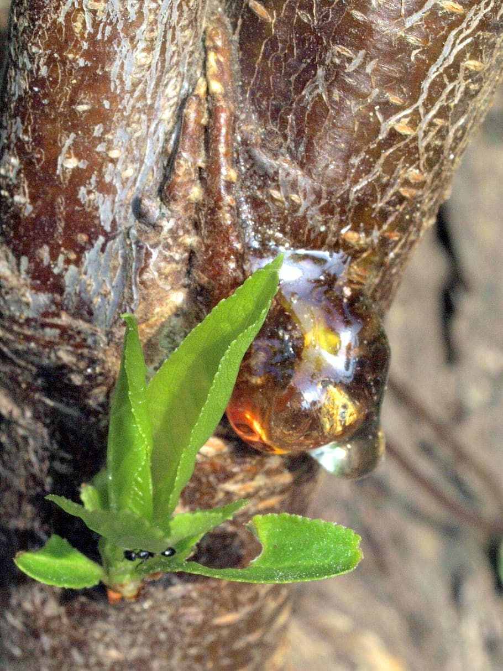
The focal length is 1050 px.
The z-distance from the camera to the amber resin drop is 8.6 cm.
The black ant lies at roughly 8.7 cm from the camera.
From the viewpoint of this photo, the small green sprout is 8.4 cm away.
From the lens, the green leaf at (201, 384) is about 8.0 cm away.
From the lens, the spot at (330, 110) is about 8.4 cm away.
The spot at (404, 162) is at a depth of 8.6 cm.
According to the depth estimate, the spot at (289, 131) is 8.5 cm from the camera.
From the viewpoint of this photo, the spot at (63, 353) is 9.0 cm away.
